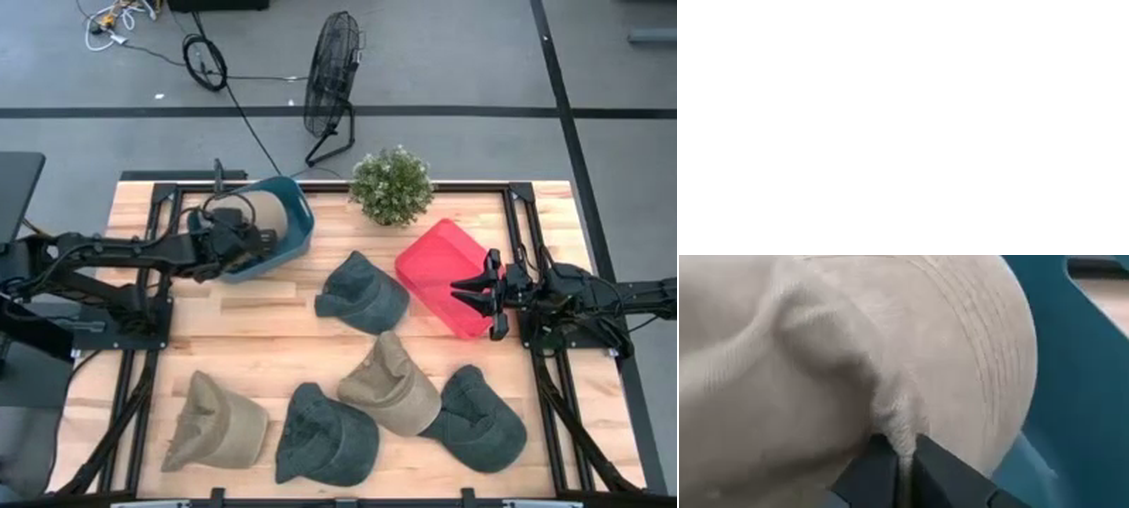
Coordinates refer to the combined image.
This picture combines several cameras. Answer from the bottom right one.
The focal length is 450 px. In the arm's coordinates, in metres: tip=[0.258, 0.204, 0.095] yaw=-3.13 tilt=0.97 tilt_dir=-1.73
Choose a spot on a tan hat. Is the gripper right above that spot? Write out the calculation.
Tan hat: pixel (694, 362)
Spot straight below the gripper: (903, 457)
Offset right in the image ≈ -0.052 m
Offset up in the image ≈ 0.015 m
Image right, in the arm's axes = (cos(yaw), sin(yaw)) = (cos(-3.13), sin(-3.13)) = (-1.000, -0.012)
Image up, in the arm's axes = (-sin(yaw), cos(yaw)) = (0.012, -1.000)
Move = offset right × image right + offset up × image up = -0.052 × (-1.000, -0.012) + 0.015 × (0.012, -1.000) = (0.052, -0.014) m
Goal = tip + move = (0.258, 0.204) + (0.052, -0.014) = (0.310, 0.190) m
Distance to move = √(0.052² + (-0.014)²) = 0.054 m
Lined up (within 0.02 m)? 0.054 ≥ 0.02, so no
